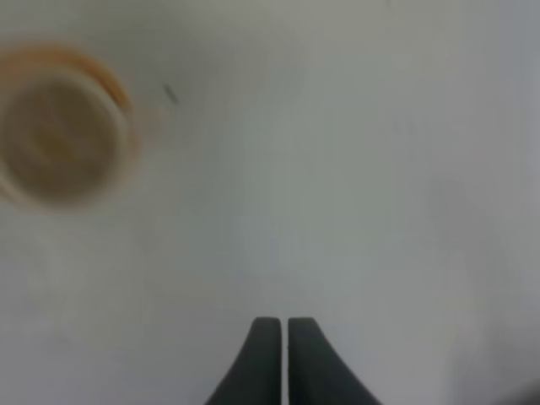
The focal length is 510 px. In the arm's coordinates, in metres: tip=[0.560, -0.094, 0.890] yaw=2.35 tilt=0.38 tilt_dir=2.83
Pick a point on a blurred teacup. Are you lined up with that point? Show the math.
Blurred teacup: pixel (60, 138)
Where the gripper would land: (179, 197)
Error right in the image ≈ -0.054 m
Error up in the image ≈ 0.034 m
Image right, in the arm's axes = (cos(yaw), sin(yaw)) = (cos(2.35), sin(2.35)) = (-0.703, 0.711)
Image up, in the arm's axes = (-sin(yaw), cos(yaw)) = (-0.711, -0.703)
Move = error right × image right + error up × image up = -0.054 × (-0.703, 0.711) + 0.034 × (-0.711, -0.703) = (0.014, -0.062) m
New position = tip + move = (0.560, -0.094) + (0.014, -0.062) = (0.574, -0.156) m
Length of the move = √(0.014² + (-0.062)²) = 0.064 m
Lined up (within 0.02 m)? 0.064 ≥ 0.02, so no
